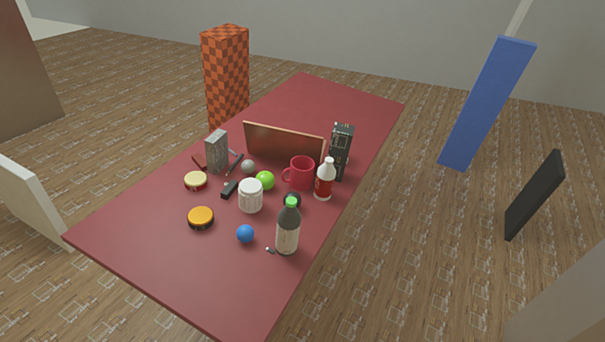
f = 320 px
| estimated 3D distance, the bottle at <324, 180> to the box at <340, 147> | 15 cm. |
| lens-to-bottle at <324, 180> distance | 114 cm. |
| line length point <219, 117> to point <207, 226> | 172 cm. |
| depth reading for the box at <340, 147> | 118 cm. |
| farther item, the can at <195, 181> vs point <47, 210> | Point <47, 210>. |
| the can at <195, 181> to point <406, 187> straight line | 199 cm. |
